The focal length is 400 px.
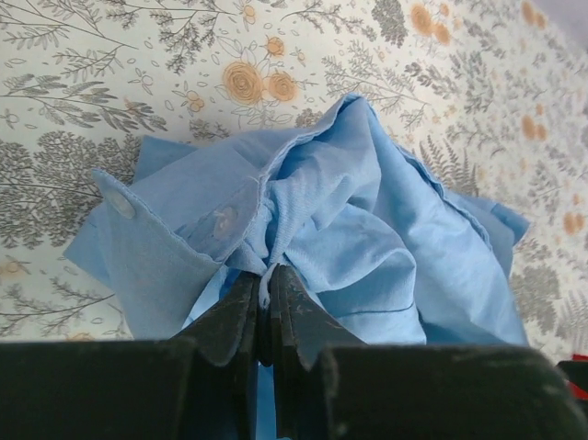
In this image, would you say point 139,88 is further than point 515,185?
No

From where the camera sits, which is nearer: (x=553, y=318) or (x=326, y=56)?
(x=326, y=56)

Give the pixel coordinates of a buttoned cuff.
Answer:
[161, 230]

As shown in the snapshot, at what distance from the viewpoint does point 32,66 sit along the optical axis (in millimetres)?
259

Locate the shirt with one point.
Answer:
[363,211]

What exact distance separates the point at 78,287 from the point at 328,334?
0.776 ft

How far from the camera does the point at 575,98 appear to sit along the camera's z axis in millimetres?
736

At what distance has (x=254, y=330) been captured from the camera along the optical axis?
8.9 cm

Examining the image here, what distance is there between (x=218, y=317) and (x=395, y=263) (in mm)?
133

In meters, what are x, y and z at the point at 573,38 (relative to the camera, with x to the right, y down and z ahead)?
(0.522, -0.340, 0.759)

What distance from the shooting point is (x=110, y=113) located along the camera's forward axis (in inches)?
11.18

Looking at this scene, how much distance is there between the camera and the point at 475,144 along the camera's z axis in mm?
542

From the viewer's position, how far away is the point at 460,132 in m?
0.526

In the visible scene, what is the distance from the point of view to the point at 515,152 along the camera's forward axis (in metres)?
0.601

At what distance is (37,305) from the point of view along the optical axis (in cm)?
24.6

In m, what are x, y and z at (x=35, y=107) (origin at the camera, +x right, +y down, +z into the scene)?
(-0.174, -0.075, 0.257)

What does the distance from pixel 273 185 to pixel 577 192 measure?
74.0cm

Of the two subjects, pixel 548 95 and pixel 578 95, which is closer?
pixel 548 95

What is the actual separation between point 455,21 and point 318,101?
0.290 metres
